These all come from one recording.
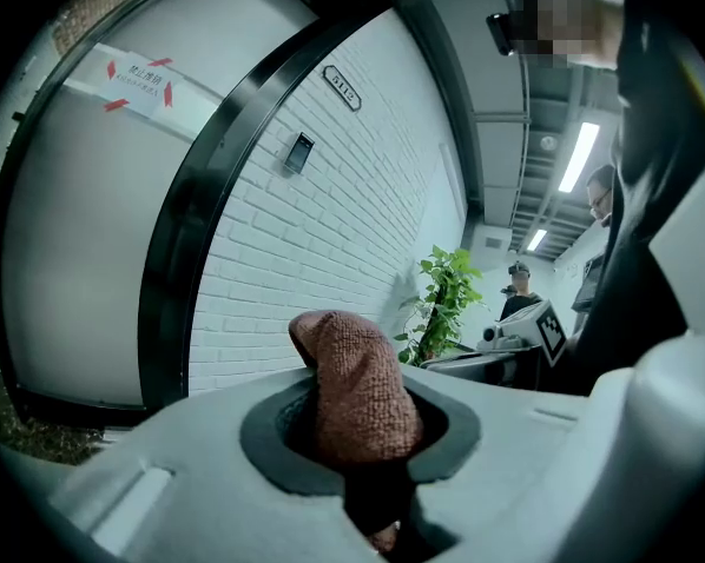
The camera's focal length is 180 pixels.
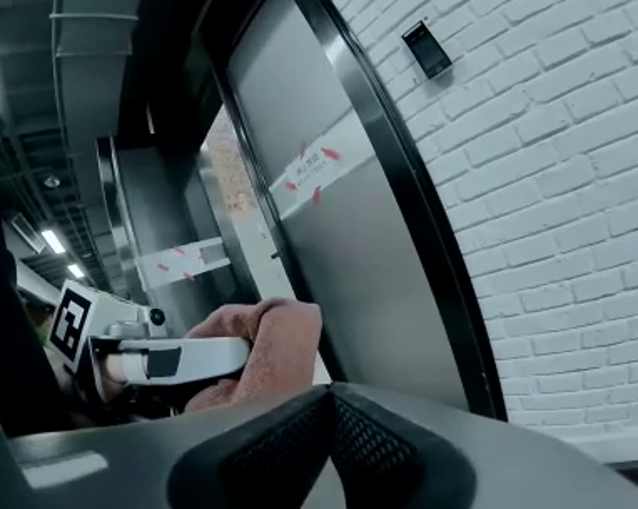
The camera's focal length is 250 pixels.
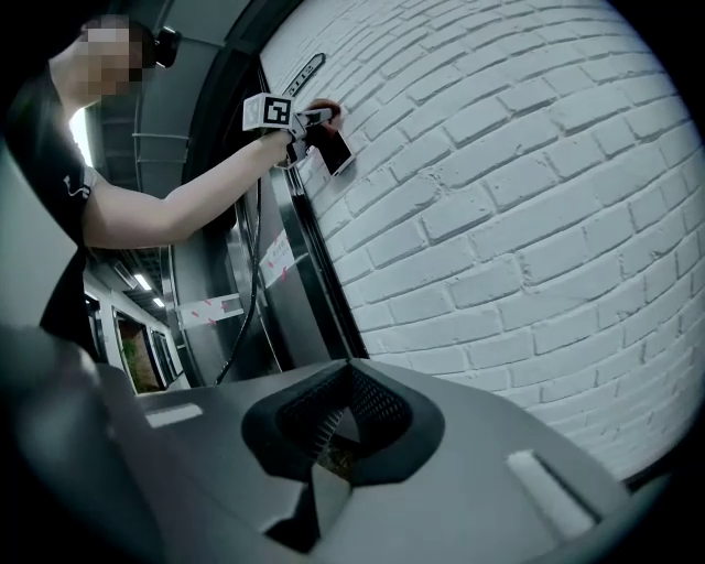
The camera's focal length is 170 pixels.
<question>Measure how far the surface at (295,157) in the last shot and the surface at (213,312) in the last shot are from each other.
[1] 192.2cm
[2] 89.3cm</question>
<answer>[1]</answer>
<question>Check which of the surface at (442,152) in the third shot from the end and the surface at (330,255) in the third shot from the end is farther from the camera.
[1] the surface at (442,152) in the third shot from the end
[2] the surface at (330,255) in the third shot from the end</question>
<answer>[1]</answer>
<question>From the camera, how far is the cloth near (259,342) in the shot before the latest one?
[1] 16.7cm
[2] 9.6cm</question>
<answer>[1]</answer>
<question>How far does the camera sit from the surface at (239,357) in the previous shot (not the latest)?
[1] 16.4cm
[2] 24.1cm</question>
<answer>[1]</answer>
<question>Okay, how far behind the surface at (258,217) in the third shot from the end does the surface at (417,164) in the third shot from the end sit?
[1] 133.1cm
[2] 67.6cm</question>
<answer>[2]</answer>
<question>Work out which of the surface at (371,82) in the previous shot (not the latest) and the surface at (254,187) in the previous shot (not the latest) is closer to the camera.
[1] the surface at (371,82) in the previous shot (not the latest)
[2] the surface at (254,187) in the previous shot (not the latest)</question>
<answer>[1]</answer>
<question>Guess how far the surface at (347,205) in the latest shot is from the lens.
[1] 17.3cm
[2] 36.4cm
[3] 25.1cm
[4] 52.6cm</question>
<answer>[2]</answer>
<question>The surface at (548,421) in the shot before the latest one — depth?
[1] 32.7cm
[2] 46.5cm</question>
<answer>[2]</answer>
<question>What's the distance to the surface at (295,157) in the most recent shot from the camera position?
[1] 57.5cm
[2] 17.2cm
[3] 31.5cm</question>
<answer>[3]</answer>
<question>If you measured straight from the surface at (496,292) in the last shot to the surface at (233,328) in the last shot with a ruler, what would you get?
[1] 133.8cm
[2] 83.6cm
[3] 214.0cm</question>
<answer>[3]</answer>
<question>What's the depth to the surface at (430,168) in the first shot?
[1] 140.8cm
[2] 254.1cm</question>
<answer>[1]</answer>
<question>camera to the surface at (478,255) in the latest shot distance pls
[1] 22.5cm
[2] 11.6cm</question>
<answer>[1]</answer>
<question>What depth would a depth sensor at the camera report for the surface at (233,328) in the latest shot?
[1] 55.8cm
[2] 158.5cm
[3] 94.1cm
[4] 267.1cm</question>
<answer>[2]</answer>
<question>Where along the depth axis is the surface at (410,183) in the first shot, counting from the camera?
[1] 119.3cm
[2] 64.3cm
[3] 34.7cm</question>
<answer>[1]</answer>
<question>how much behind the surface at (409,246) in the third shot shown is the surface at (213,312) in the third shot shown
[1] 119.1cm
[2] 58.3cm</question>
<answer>[1]</answer>
